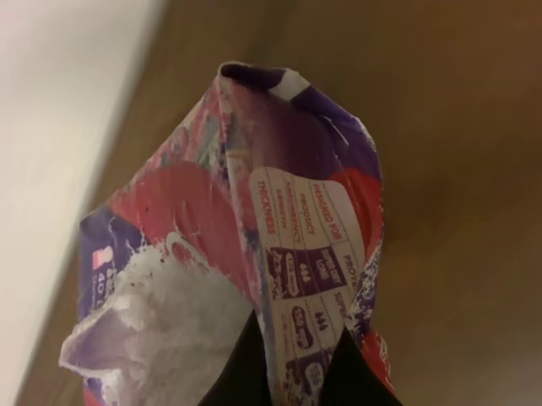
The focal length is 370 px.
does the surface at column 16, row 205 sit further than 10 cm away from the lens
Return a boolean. true
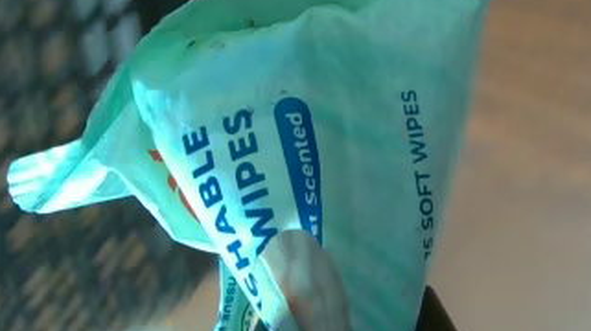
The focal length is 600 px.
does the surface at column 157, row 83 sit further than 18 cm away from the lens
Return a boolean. false
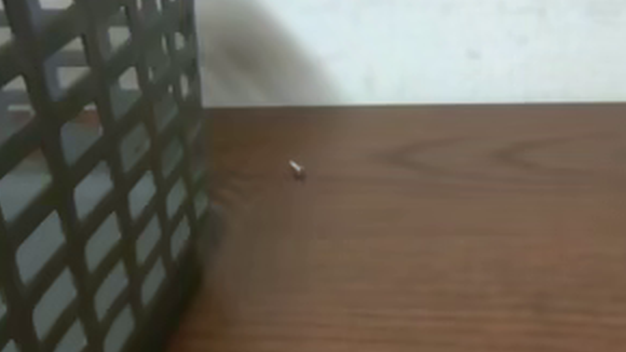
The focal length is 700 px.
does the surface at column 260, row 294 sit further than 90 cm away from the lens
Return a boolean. false
